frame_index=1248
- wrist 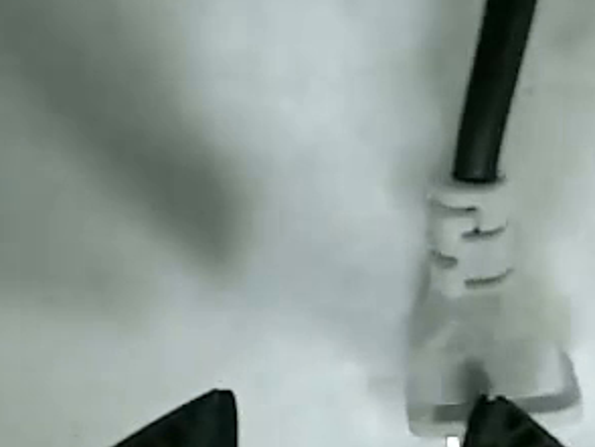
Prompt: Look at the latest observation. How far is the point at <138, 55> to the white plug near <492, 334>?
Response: 59 mm.

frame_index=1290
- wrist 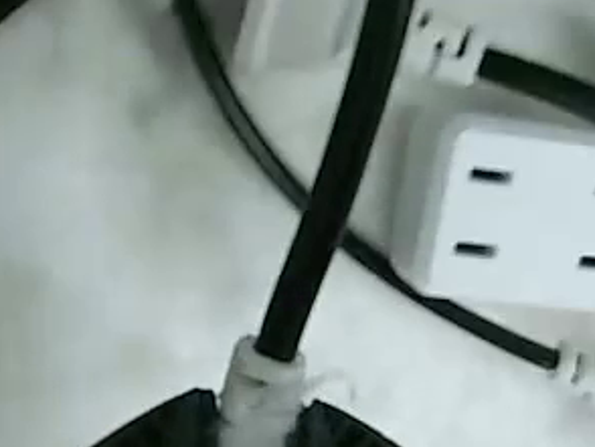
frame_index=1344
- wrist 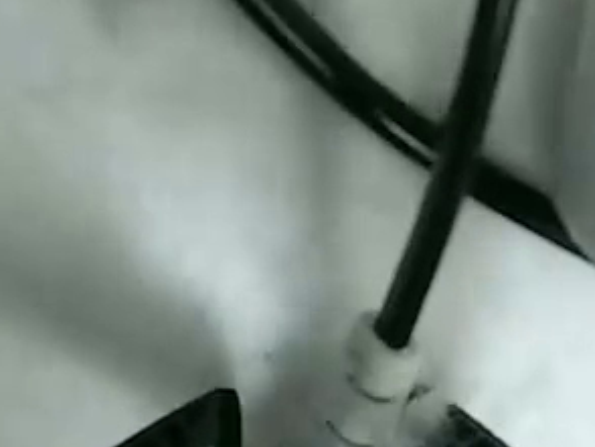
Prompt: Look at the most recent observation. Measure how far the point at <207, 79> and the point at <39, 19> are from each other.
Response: 18 mm.

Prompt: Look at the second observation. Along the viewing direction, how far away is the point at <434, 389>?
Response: 173 mm.

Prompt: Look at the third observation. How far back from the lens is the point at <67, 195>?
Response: 102 mm.

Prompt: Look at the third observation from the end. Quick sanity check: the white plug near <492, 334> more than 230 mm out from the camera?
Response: No.

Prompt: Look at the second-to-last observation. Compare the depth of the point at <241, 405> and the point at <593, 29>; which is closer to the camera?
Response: The point at <241, 405>.

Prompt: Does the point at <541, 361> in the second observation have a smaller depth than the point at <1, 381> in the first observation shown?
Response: No.

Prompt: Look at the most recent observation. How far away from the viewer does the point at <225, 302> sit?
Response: 108 mm.

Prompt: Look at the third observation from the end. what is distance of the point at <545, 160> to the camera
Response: 108 mm.

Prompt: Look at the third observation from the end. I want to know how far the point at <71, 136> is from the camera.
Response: 113 mm.

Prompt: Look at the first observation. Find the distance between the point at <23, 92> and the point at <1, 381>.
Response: 51 mm.

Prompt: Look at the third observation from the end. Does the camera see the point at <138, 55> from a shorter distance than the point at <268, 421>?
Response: Yes.

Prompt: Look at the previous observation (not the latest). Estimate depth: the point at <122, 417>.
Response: 172 mm.

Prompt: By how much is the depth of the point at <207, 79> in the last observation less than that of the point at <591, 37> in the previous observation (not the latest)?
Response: 67 mm.

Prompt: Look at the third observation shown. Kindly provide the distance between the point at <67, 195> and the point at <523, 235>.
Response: 51 mm.

